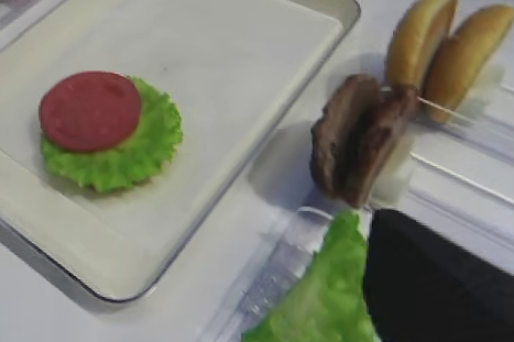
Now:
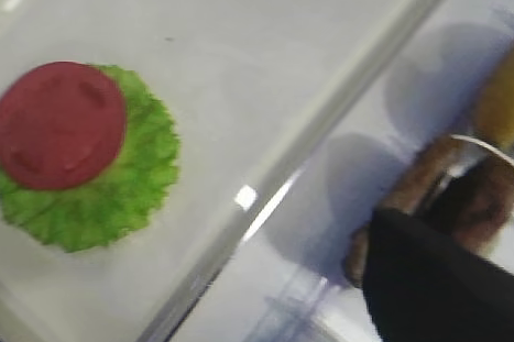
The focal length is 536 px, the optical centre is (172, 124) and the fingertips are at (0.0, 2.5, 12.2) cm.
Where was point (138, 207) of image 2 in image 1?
[154, 160]
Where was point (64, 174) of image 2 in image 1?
[97, 138]
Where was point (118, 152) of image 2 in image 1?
[136, 126]
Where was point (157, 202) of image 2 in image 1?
[169, 156]
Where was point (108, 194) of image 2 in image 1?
[130, 154]
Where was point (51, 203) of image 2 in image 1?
[85, 162]
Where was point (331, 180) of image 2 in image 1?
[299, 151]
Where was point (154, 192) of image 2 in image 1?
[166, 149]
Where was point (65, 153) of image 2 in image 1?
[97, 124]
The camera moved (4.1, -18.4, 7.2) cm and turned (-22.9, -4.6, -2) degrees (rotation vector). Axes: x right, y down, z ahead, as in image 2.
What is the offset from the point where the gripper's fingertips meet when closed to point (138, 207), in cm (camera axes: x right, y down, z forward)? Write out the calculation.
In image 1: (154, 160)
Lens distortion: small
With the camera's turn undone = (154, 160) rotated by (22.9, 4.6, 2) degrees = (200, -61)
Disparity in y = -61 - 207 = -268 px
Pixels from centre = -61 - 124 = -185 px
Depth = (focal length * move down - pixels from centre * move ahead) / disparity = (536 * (-18.4) - (-185) * 7.2) / (-268) = (-9862.4 - (-1332)) / (-268) = -8530.4 / (-268) = 31.8 cm
Right of the camera = (x - centre x) * depth / focal length = (138 - 172) * 31.8 / 536 = -2.0 cm
Down from the camera = (y - centre y) * depth / focal length = (207 - 124) * 31.8 / 536 = 4.9 cm
Offset = (right, down, depth) - fingertips = (-2.0, 4.9, 31.8) - (0.0, 2.5, 12.2) = (-2.0, 2.4, 19.6) cm
Between the fingers? no
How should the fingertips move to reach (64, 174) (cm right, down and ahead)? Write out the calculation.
In image 1: (97, 138)
Lens distortion: small
With the camera's turn undone = (97, 138) rotated by (22.9, 4.6, 2) degrees = (141, -87)
Disparity in y = -87 - 174 = -261 px
Pixels from centre = -87 - 124 = -211 px
Depth = (focal length * move down - pixels from centre * move ahead) / disparity = (536 * (-18.4) - (-211) * 7.2) / (-261) = (-9862.4 - (-1519.2)) / (-261) = -8343.2 / (-261) = 32.0 cm
Right of the camera = (x - centre x) * depth / focal length = (64 - 172) * 32.0 / 536 = -6.4 cm
Down from the camera = (y - centre y) * depth / focal length = (174 - 124) * 32.0 / 536 = 3.0 cm
Offset = (right, down, depth) - fingertips = (-6.4, 3.0, 32.0) - (0.0, 2.5, 12.2) = (-6.4, 0.5, 19.8) cm
Between the fingers? no
